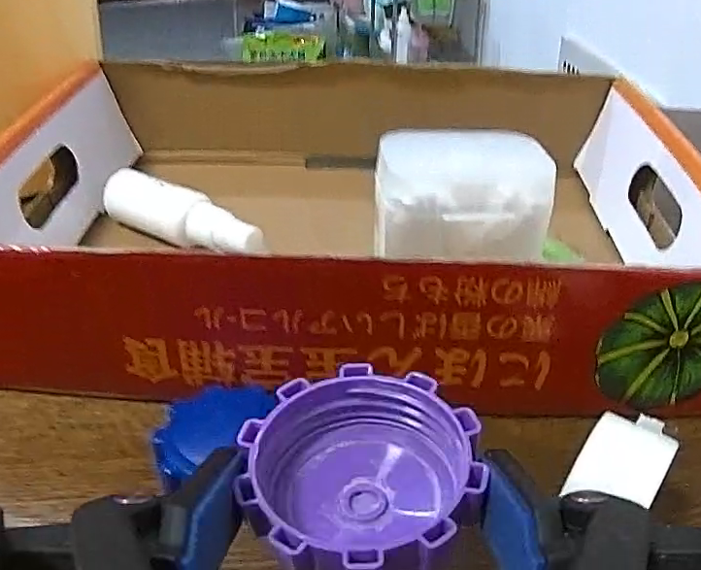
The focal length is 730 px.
[INFO] the red cardboard box at pixel <348, 335> distance to camera (centimetres): 25
[INFO] farthest of the purple toothed cap at pixel <362, 481> and the white cap at pixel <618, 466>: white cap
[INFO] the purple toothed cap at pixel <362, 481> / the white spray bottle at pixel <183, 214> distance (centimetres): 24
[INFO] camera depth of the blue toothed cap at pixel <197, 427> (centimetres): 24
[INFO] the white spray bottle at pixel <183, 214> observed depth (centimetres): 36
[INFO] pixel <13, 175> distance from lens (centimetres): 32
